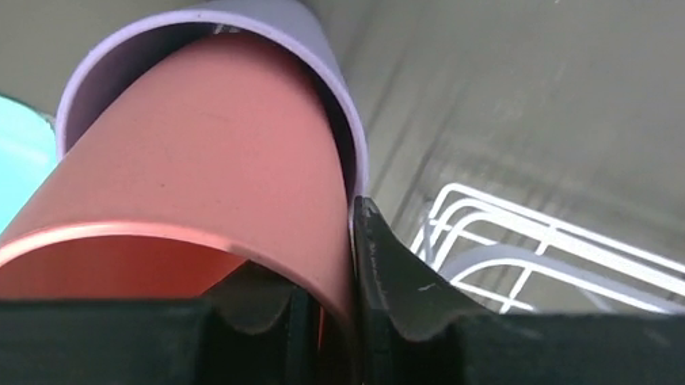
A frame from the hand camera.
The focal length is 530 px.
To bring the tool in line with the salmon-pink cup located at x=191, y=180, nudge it left.
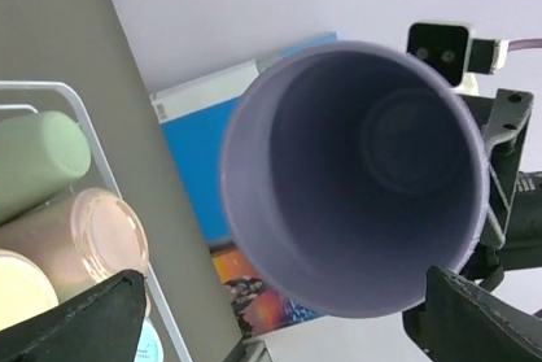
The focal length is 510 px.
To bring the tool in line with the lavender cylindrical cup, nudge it right.
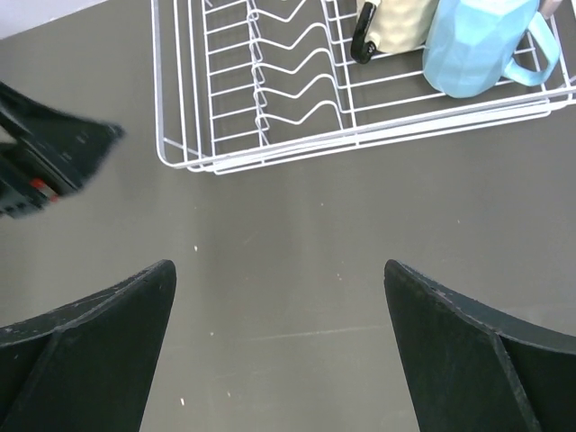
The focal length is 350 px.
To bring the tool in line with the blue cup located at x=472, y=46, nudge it right.
